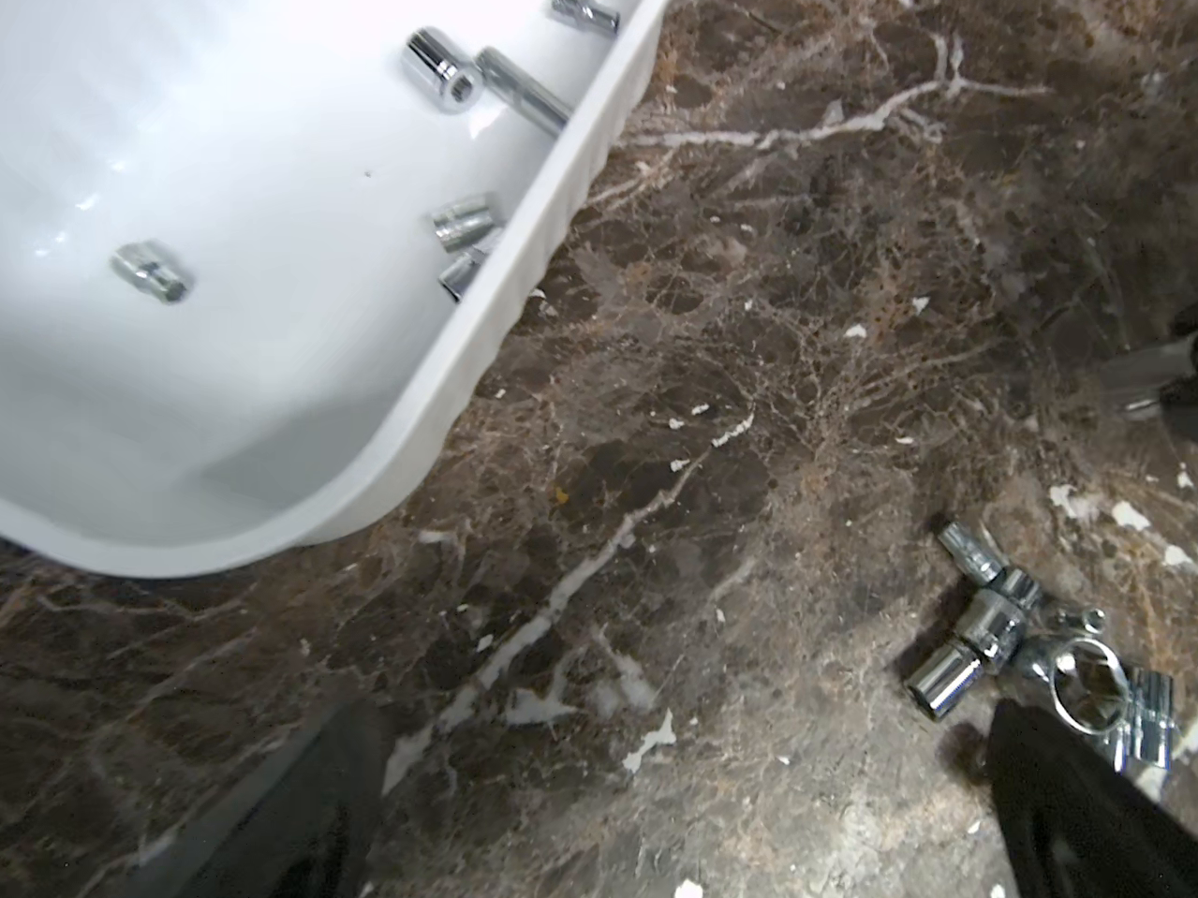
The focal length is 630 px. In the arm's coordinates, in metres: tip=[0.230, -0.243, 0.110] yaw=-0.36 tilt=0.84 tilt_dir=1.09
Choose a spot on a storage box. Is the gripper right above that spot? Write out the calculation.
Storage box: at (104, 125)
Where the gripper would land: (651, 683)
Offset right in the picture ≈ -0.179 m
Offset up in the picture ≈ 0.156 m
Picture right, in the arm's axes = (cos(yaw), sin(yaw)) = (cos(-0.36), sin(-0.36)) = (0.936, -0.352)
Picture up, in the arm's axes = (-sin(yaw), cos(yaw)) = (0.352, 0.936)
Move = offset right × picture right + offset up × picture up = -0.179 × (0.936, -0.352) + 0.156 × (0.352, 0.936) = (-0.113, 0.209) m
Target = tip + move = (0.230, -0.243) + (-0.113, 0.209) = (0.117, -0.034) m
Distance to move = √((-0.113)² + 0.209²) = 0.238 m
Lined up (within 0.02 m)? 0.238 ≥ 0.02, so no
